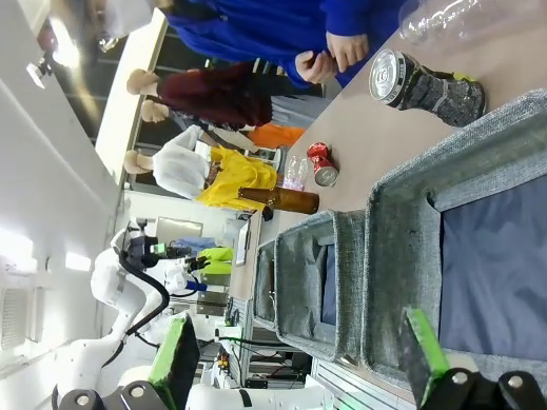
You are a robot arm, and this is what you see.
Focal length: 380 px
**How far would I have to move to get from point (49, 383) to point (221, 381) in a straight line in meters?**
Looks like 1.93 meters.

**Report the depth difference of point (221, 381) with respect to point (408, 152). Use meters.**
About 1.93 meters.

**Work out how far point (110, 113) is from the camera's viewpoint. Use meters.**
About 4.95 meters.

**How far from the camera would you say point (52, 179) is in meters?**
3.12 meters or so.

